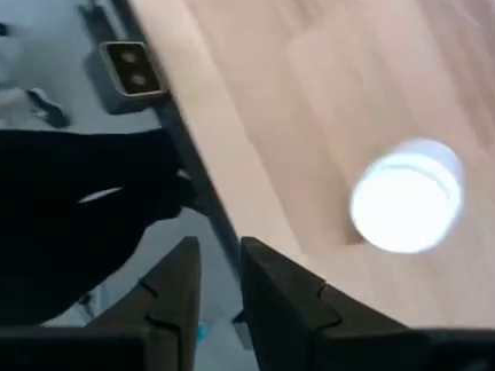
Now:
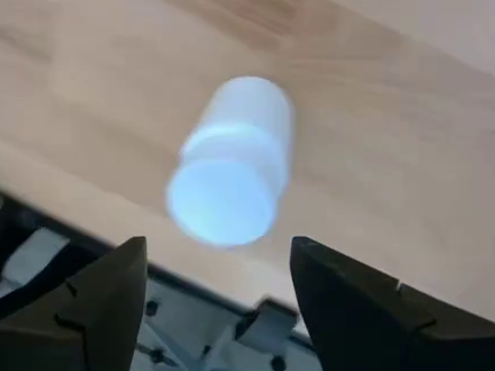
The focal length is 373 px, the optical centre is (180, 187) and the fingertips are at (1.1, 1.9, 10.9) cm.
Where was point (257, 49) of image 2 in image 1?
[473, 134]
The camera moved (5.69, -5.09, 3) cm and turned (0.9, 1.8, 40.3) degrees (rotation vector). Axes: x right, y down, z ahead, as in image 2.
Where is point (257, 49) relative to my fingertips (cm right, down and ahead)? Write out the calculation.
Same point in image 1: (473, 134)
Lens distortion: small
With the camera's turn undone = (473, 134) rotated by (-0.9, -1.8, -40.3) degrees = (356, -28)
Shift in x = 356 - 257 = 99 px
Pixels from centre = 356 - 180 = 176 px
Depth = (focal length * move right - pixels from centre * move ahead) / shift = (373 * 5.69 - 176 * 3) / 99 = (2122.37 - 528) / 99 = 1594.37 / 99 = 16.1 cm
Right of the camera = (x - centre x) * depth / focal length = (257 - 180) * 16.1 / 373 = 3.3 cm
Down from the camera = (y - centre y) * depth / focal length = (49 - 187) * 16.1 / 373 = -6.0 cm
Offset = (right, down, depth) - fingertips = (3.3, -6.0, 16.1) - (1.1, 1.9, 10.9) = (2.2, -7.9, 5.2) cm
Would the fingertips close on that exact spot? no
